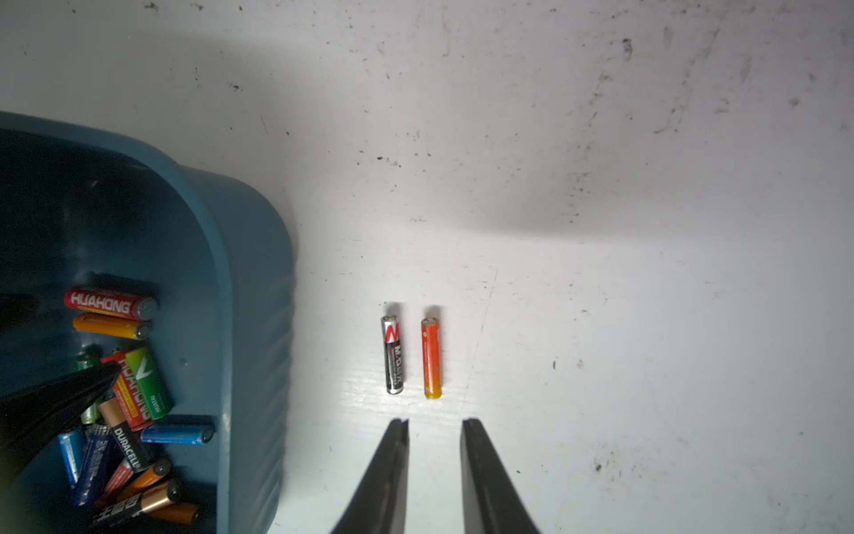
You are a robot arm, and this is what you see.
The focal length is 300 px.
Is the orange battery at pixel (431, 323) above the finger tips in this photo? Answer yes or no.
yes
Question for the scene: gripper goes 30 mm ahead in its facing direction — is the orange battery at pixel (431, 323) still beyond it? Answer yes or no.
yes
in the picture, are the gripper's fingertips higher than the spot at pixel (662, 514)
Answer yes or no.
yes
